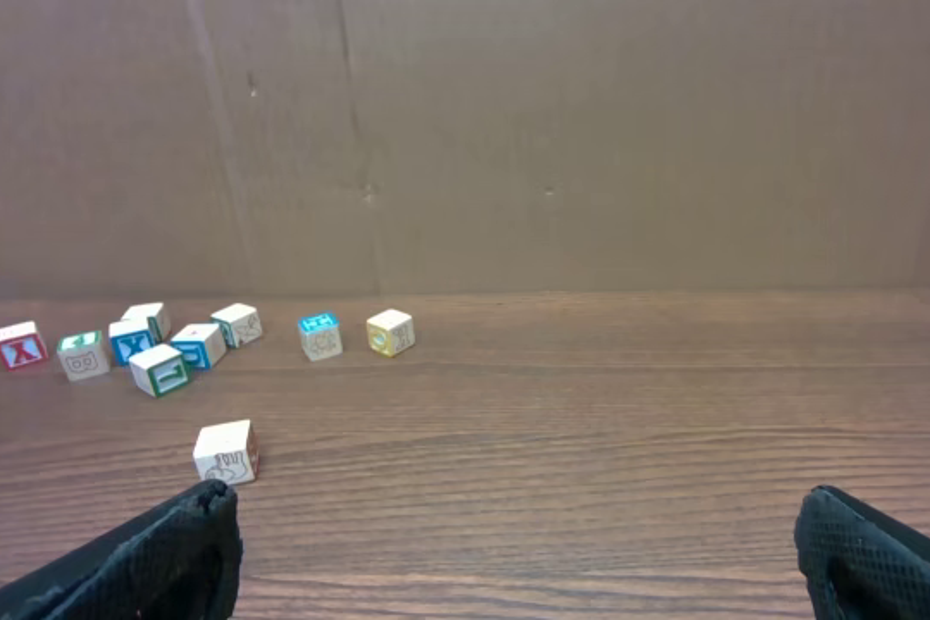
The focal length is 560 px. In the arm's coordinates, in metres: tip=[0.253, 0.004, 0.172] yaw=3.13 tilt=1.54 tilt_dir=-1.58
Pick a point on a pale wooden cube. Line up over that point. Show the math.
Pale wooden cube: at (391, 338)
Where the gripper would land: below the picture
Gap right in the picture ~ -0.131 m
Gap up in the picture ~ 0.371 m
Picture right, in the arm's axes = (cos(yaw), sin(yaw)) = (cos(3.13), sin(3.13)) = (-1.000, 0.012)
Picture up, in the arm's axes = (-sin(yaw), cos(yaw)) = (-0.012, -1.000)
Move = gap right * picture right + gap up * picture up = -0.131 * (-1.000, 0.012) + 0.371 * (-0.012, -1.000) = (0.127, -0.373) m
Target = tip + move = (0.253, 0.004) + (0.127, -0.373) = (0.380, -0.369) m
Length of the move = sqrt(0.127**2 + (-0.373)**2) = 0.394 m
Lined up to begin with (within 0.02 m)? 0.394 >= 0.02, so no
